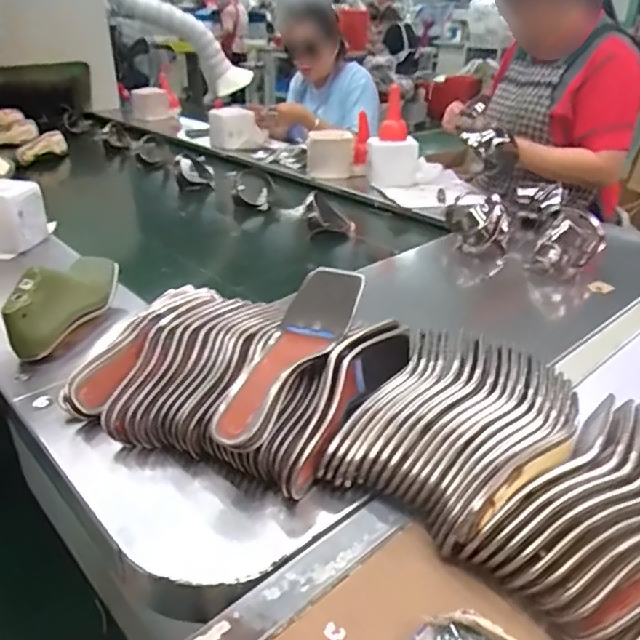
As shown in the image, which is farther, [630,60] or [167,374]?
[630,60]

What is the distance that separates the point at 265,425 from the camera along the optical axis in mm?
547

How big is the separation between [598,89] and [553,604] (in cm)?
117.9

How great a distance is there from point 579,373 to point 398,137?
2.700ft

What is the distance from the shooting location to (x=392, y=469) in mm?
532

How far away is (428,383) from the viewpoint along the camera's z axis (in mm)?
595

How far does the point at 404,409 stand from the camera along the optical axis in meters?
0.576

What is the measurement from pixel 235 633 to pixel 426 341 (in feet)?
1.164

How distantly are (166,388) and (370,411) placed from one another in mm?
225

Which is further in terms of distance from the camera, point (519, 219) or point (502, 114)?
point (502, 114)

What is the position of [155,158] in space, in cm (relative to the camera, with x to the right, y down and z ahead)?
(-51.8, -50.8, 180.6)

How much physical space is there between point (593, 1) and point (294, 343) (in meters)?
1.237

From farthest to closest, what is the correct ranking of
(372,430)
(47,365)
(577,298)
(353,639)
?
(577,298) → (47,365) → (372,430) → (353,639)

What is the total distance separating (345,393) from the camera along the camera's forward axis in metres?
0.587

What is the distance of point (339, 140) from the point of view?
56.64 inches

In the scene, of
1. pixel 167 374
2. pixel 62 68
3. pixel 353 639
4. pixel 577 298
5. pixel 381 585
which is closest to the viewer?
pixel 353 639

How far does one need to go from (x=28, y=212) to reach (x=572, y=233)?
943 millimetres

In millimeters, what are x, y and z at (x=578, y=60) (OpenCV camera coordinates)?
(564, -566, 1254)

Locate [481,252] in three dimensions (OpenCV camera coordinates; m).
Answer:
(0.294, -0.123, 1.043)

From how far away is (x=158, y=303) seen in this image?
29.62 inches

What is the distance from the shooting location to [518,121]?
138.6 centimetres

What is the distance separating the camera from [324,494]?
1.833ft

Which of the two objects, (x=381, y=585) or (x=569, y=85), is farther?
(x=569, y=85)
